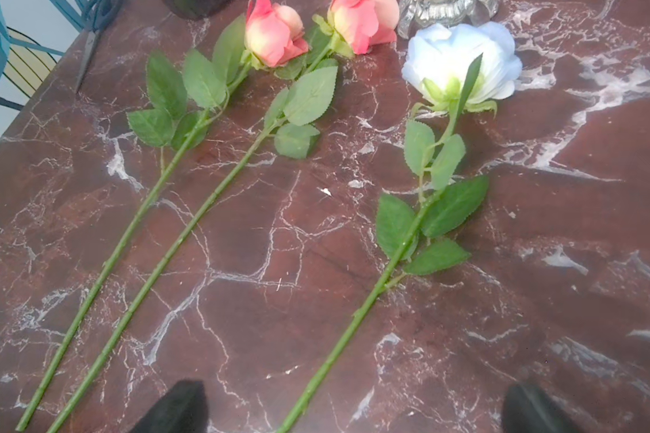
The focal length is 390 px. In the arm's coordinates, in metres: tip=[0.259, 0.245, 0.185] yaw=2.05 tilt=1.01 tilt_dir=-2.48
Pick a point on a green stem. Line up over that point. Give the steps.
Green stem: pixel (205, 122)
Going straight down, the gripper lands at: (430, 410)
Error right in the image ≈ -0.195 m
Error up in the image ≈ 0.230 m
Image right, in the arm's axes = (cos(yaw), sin(yaw)) = (cos(2.05), sin(2.05)) = (-0.461, 0.887)
Image up, in the arm's axes = (-sin(yaw), cos(yaw)) = (-0.887, -0.461)
Move = error right * image right + error up * image up = -0.195 * (-0.461, 0.887) + 0.230 * (-0.887, -0.461) = (-0.114, -0.279) m
Target = tip + move = (0.259, 0.245) + (-0.114, -0.279) = (0.145, -0.034) m
Length of the move = sqrt((-0.114)^2 + (-0.279)^2) = 0.301 m
Lined up before the move (within 0.02 m)? 0.301 >= 0.02, so no
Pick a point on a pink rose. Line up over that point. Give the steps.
Pink rose: pixel (362, 14)
Going straight down, the gripper lands at: (430, 410)
Error right in the image ≈ -0.027 m
Error up in the image ≈ 0.286 m
Image right, in the arm's axes = (cos(yaw), sin(yaw)) = (cos(2.05), sin(2.05)) = (-0.461, 0.887)
Image up, in the arm's axes = (-sin(yaw), cos(yaw)) = (-0.887, -0.461)
Move = error right * image right + error up * image up = -0.027 * (-0.461, 0.887) + 0.286 * (-0.887, -0.461) = (-0.241, -0.156) m
Target = tip + move = (0.259, 0.245) + (-0.241, -0.156) = (0.018, 0.089) m
Length of the move = sqrt((-0.241)^2 + (-0.156)^2) = 0.287 m
Lined up before the move (within 0.02 m)? 0.287 >= 0.02, so no
